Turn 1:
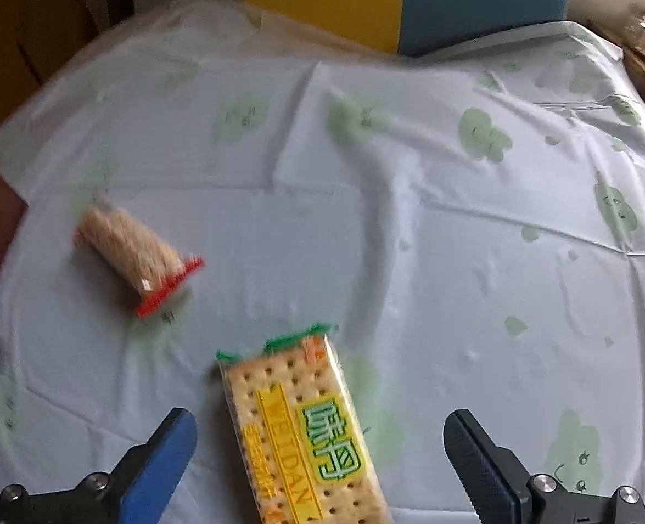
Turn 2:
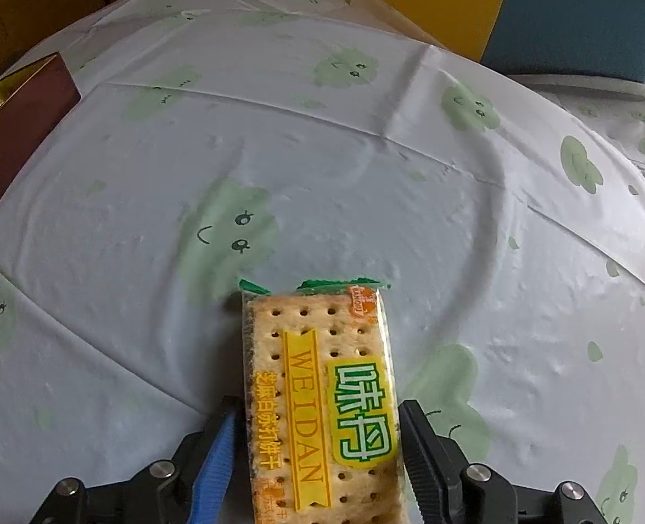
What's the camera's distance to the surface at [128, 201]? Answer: 155 millimetres
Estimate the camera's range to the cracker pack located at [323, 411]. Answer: 96 millimetres
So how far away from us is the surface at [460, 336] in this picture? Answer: 131 millimetres
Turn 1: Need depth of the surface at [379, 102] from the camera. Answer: 253 millimetres
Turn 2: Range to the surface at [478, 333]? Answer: 132 millimetres
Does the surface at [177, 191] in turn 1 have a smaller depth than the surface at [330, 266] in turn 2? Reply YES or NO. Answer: NO
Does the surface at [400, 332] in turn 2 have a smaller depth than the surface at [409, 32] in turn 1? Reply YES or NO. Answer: YES
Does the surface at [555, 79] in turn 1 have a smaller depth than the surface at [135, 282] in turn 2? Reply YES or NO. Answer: NO
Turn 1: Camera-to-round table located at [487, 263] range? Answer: 176 millimetres
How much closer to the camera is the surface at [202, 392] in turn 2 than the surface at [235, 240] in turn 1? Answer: 80 millimetres
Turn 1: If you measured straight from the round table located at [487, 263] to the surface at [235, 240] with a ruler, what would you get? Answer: 145 millimetres
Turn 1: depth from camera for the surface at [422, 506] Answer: 114 millimetres
